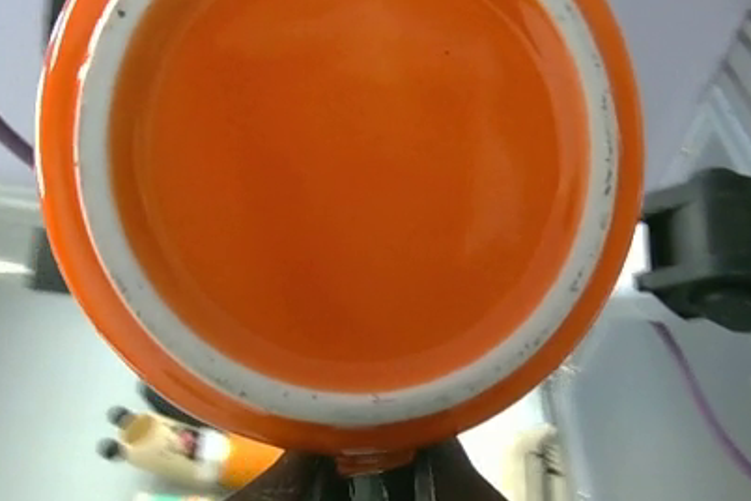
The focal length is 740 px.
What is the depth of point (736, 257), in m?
0.414
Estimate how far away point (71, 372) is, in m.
2.833
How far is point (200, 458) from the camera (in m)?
2.483
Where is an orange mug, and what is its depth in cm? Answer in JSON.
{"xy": [342, 129], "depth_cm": 10.3}
